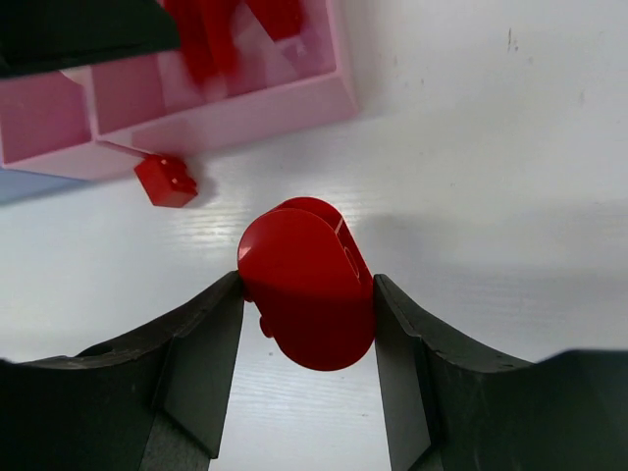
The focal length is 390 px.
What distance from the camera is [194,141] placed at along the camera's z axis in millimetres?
253

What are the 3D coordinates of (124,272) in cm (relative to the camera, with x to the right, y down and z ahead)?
(-15.7, 3.1, 30.3)

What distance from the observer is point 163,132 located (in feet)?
0.744

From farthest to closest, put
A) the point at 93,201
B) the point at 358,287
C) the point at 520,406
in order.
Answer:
the point at 93,201
the point at 358,287
the point at 520,406

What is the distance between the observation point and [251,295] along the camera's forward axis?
139mm

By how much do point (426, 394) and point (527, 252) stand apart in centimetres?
19.5

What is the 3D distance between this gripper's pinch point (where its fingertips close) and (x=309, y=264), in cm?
1.9

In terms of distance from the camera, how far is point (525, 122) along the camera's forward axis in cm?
23.3

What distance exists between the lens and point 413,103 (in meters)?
0.249

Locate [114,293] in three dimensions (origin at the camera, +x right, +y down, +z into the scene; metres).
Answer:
(-0.166, 0.049, 0.305)

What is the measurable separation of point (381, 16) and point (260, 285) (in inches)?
8.22

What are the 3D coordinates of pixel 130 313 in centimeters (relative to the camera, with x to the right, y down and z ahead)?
(-15.2, 6.4, 30.2)

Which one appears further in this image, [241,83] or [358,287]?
[241,83]

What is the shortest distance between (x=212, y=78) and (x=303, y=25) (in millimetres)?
76

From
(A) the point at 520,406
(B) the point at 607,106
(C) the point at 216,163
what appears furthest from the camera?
(C) the point at 216,163

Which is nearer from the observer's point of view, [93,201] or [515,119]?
[515,119]

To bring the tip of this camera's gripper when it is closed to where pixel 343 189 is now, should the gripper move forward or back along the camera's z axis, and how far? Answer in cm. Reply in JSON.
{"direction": "forward", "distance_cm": 11.1}

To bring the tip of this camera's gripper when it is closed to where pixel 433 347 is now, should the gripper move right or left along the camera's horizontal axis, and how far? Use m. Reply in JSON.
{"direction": "right", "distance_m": 0.028}

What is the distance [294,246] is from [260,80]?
18.1cm

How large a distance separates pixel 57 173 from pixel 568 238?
0.340m

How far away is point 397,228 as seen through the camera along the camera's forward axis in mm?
252

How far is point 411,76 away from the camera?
9.79 inches

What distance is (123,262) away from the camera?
0.994ft

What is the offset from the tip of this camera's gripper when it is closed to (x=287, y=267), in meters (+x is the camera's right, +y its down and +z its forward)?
(-0.006, -0.007, -0.016)

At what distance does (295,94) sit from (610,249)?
20.1cm

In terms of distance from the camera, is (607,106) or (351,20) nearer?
(607,106)

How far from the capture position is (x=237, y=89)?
0.901 feet
